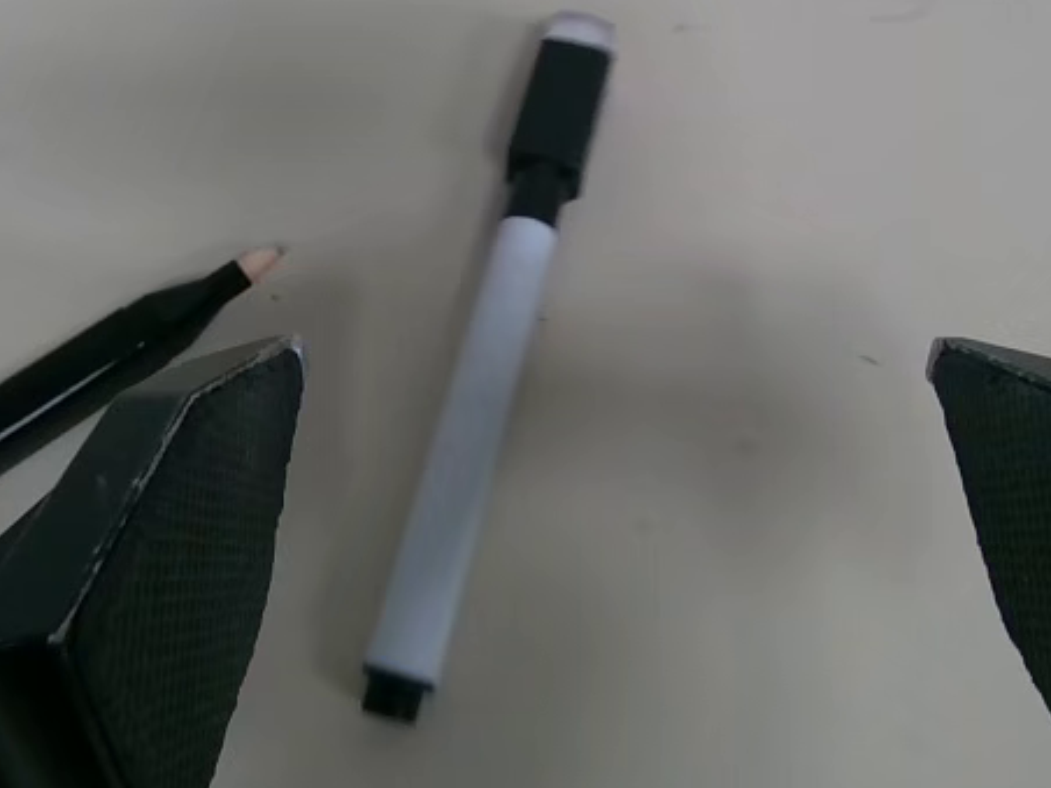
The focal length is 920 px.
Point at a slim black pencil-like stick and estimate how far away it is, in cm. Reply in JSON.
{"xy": [49, 400], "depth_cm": 13.8}
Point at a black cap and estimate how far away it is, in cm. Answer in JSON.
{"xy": [559, 112], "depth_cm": 15.6}
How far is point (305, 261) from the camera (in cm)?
15.1
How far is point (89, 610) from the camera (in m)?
0.059
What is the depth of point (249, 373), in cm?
8.6
